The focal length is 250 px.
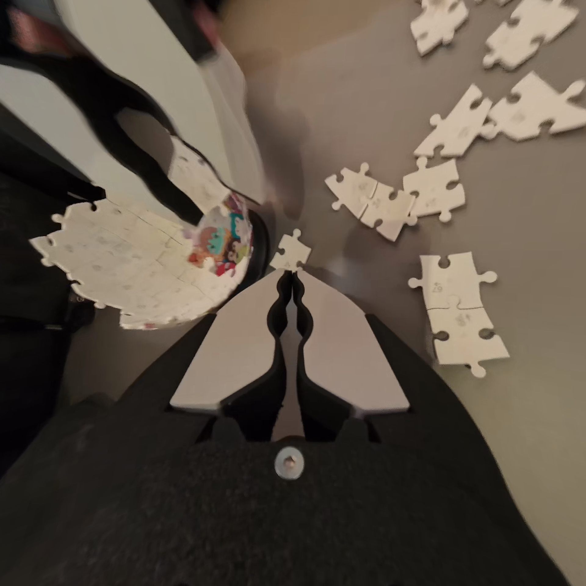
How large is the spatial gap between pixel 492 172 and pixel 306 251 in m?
0.112

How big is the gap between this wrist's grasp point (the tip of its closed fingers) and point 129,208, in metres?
0.156

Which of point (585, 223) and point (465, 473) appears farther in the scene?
point (585, 223)

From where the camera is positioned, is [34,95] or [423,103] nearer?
[34,95]

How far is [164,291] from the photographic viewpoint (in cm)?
20.3

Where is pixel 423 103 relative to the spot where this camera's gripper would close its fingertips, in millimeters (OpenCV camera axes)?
(81, -107, 9)

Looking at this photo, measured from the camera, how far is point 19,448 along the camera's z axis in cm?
30.8

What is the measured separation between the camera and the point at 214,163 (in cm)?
10.3

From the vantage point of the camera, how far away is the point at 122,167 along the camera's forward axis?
0.108 meters

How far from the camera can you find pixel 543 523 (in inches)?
4.04

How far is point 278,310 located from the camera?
0.099 m

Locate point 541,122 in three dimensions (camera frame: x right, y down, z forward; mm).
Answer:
(121, -83, 120)

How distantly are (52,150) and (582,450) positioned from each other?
0.253 m

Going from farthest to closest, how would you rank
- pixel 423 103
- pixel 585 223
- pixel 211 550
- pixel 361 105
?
pixel 361 105 > pixel 423 103 > pixel 585 223 > pixel 211 550

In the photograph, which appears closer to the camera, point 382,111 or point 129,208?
point 382,111

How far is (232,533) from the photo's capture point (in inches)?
1.59

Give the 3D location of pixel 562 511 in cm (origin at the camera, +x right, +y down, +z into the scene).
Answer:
(11.0, 8.9, 10.0)

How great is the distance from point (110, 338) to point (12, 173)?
250 millimetres

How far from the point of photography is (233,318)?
9.1 cm

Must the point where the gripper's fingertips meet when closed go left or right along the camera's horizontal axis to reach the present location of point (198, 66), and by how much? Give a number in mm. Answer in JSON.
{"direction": "left", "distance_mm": 30}

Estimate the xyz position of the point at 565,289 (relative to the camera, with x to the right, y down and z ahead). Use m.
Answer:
(0.121, -0.001, 0.109)

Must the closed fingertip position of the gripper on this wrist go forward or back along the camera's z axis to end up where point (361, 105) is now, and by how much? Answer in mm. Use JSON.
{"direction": "forward", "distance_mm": 31}

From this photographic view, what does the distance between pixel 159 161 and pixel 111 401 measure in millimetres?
283

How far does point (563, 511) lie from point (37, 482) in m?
0.354

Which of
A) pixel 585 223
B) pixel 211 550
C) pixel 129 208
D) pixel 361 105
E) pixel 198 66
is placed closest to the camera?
pixel 211 550

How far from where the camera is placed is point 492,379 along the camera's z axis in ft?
0.385

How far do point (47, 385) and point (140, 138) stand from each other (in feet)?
1.329
